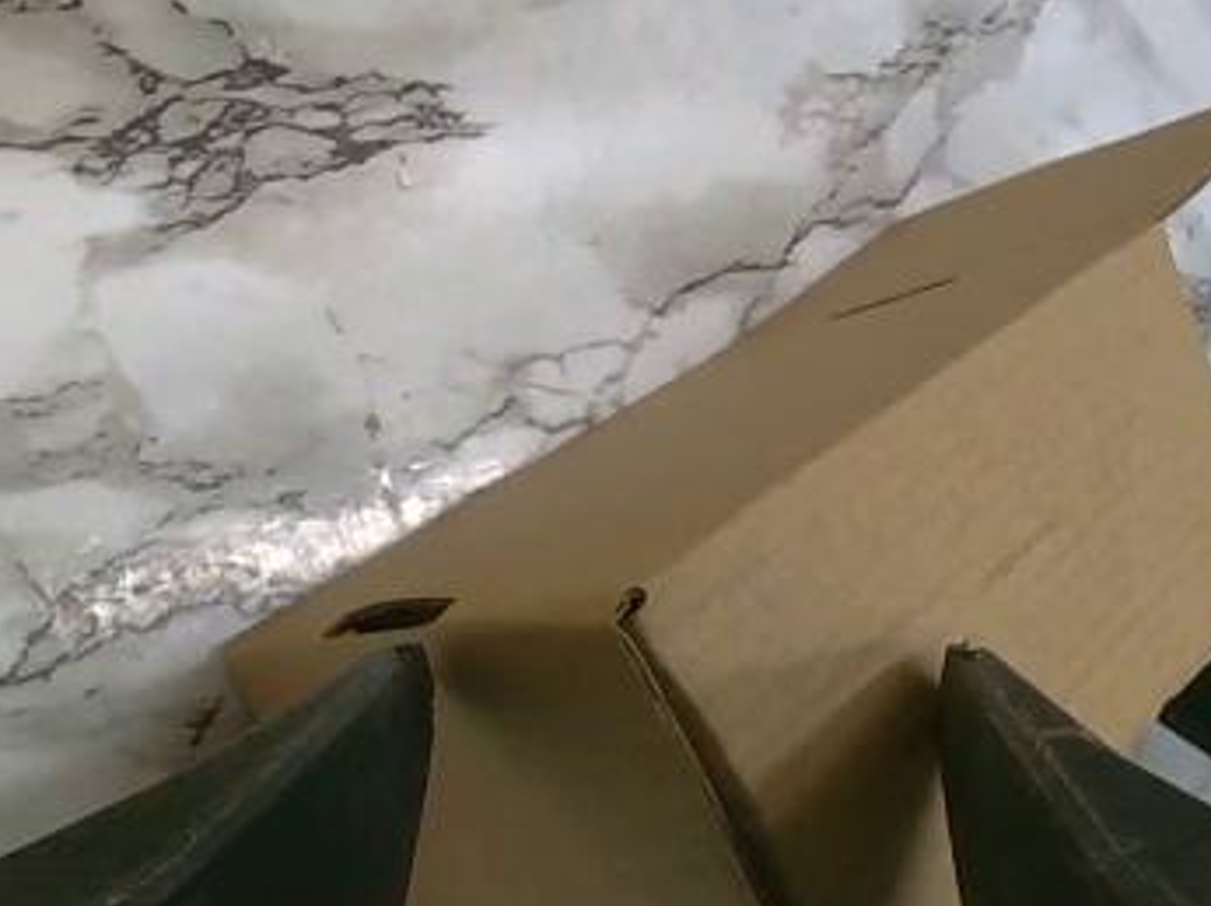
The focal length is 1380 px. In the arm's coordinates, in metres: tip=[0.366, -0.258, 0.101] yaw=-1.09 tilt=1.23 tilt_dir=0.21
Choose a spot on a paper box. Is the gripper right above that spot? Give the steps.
Paper box: at (684, 624)
Where the gripper would land: (678, 682)
Offset right in the image ≈ -0.010 m
Offset up in the image ≈ 0.002 m
Image right, in the arm's axes = (cos(yaw), sin(yaw)) = (cos(-1.09), sin(-1.09)) = (0.462, -0.887)
Image up, in the arm's axes = (-sin(yaw), cos(yaw)) = (0.887, 0.462)
Move = offset right × image right + offset up × image up = -0.010 × (0.462, -0.887) + 0.002 × (0.887, 0.462) = (-0.003, 0.010) m
New position = tip + move = (0.366, -0.258) + (-0.003, 0.010) = (0.363, -0.248) m
Length of the move = √((-0.003)² + 0.010²) = 0.010 m
Lined up (within 0.02 m)? 0.010 < 0.02, so yes
